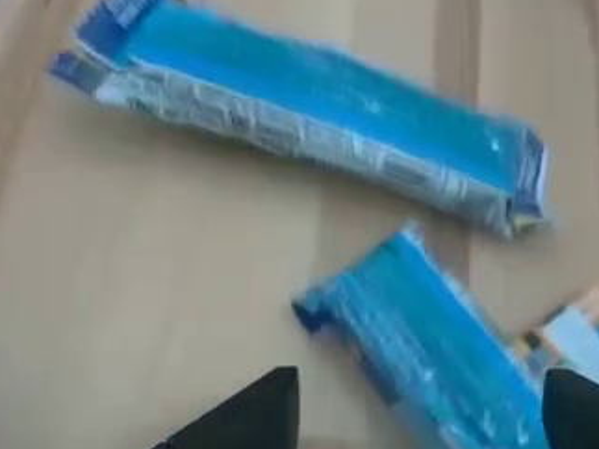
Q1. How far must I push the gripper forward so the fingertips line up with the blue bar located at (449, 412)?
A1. 15 millimetres

